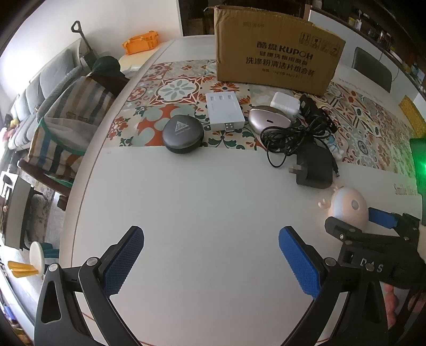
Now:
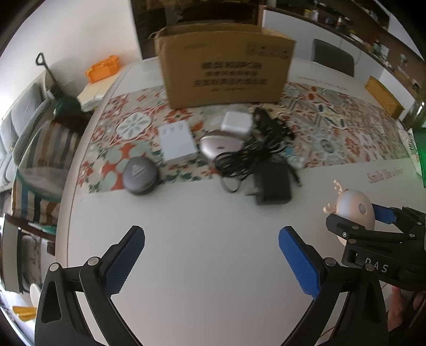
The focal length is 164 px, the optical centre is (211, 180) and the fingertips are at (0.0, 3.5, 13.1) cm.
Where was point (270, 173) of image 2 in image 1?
[315, 155]
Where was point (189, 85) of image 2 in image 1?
[241, 60]
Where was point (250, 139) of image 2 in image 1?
[295, 121]
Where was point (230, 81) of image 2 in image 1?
[281, 65]
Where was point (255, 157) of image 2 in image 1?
[302, 137]
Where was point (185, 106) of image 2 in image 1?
[232, 80]
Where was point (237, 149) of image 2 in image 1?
[285, 126]
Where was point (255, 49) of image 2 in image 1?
[309, 40]
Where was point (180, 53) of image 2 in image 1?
[237, 28]
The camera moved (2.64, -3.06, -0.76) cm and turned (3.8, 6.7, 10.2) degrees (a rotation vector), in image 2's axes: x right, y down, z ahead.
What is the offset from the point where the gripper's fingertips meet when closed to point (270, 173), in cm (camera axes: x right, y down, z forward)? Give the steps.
Same point in image 1: (315, 155)
Lens distortion: too large to triangulate
Estimated depth ≈ 18.9 cm
Right of the camera ≈ 7.2 cm
Down from the camera ≈ -0.9 cm
From the fingertips = (right, down, depth) − fingertips = (7.2, -0.9, 18.9) − (0.0, 3.5, 13.1) = (7.2, -4.4, 5.8) cm
Between the fingers? no
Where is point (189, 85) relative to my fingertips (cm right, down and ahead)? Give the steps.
Same point in image 1: (241, 60)
Lens distortion: too large to triangulate
Estimated depth ≈ 24.5 cm
Right of the camera ≈ -3.7 cm
Down from the camera ≈ -16.4 cm
From the fingertips = (right, down, depth) − fingertips = (-3.7, -16.4, 24.5) − (0.0, 3.5, 13.1) = (-3.7, -19.9, 11.4) cm
Between the fingers? no
